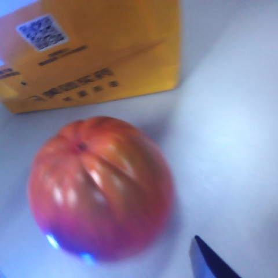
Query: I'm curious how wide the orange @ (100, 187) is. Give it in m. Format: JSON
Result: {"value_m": 0.072}
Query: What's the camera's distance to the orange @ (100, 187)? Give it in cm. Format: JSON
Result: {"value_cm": 11.1}
